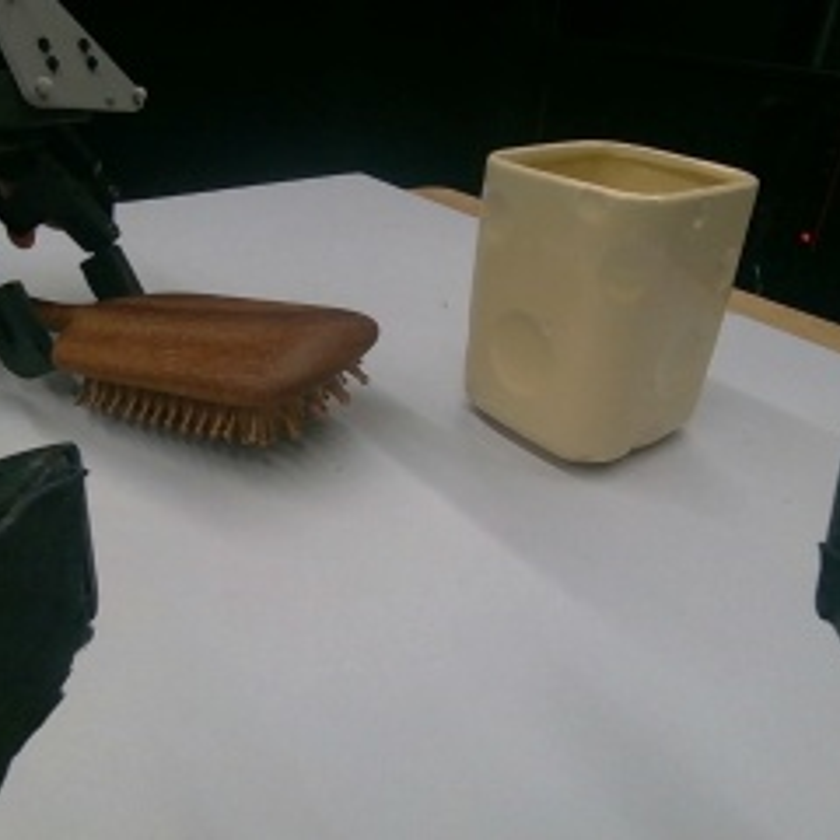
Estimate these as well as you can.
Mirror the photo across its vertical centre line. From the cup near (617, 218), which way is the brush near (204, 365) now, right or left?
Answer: right
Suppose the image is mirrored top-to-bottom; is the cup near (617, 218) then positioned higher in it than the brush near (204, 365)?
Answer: no
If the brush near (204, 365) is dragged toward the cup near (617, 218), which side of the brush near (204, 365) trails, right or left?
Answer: left
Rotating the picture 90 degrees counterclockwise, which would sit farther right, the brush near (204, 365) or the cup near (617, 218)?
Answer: the brush
